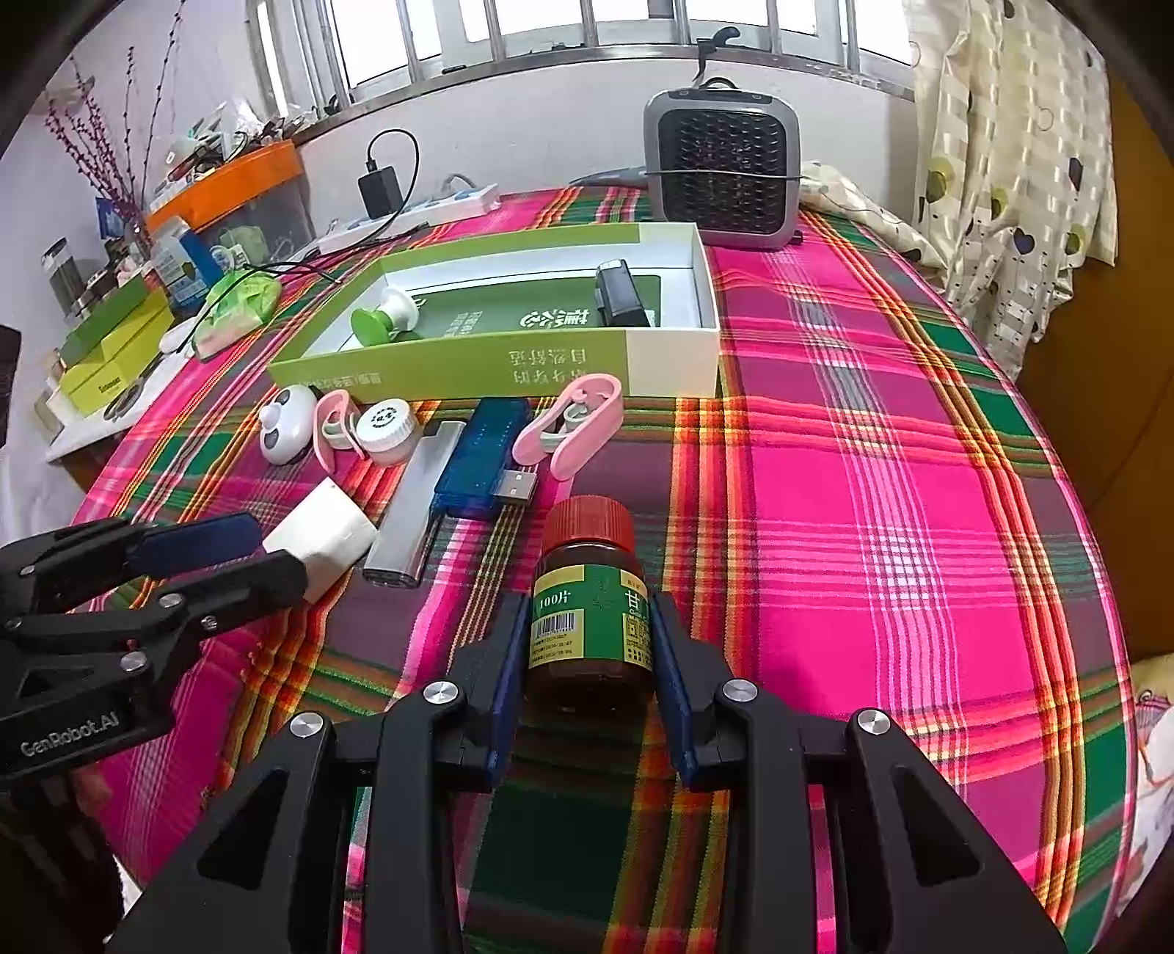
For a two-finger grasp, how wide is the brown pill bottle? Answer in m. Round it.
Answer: Approx. 0.03m.
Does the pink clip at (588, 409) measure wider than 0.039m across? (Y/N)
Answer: N.
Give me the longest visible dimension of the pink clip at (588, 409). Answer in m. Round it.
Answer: Approx. 0.05m.
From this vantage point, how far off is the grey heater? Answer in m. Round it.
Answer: Approx. 0.24m.
